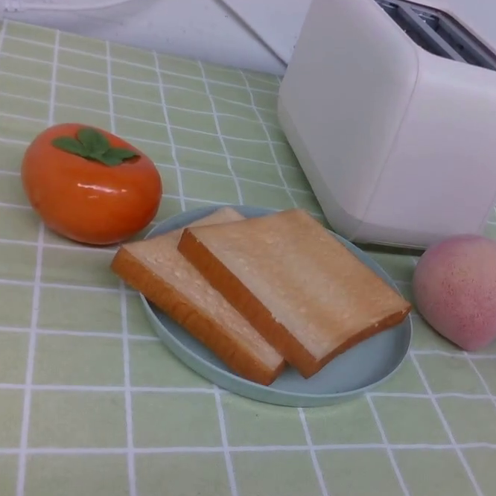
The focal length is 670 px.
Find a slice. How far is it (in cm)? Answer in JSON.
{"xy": [148, 264], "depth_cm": 38.0}
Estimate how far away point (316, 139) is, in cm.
56.4
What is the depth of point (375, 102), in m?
0.48
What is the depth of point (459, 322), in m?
0.46
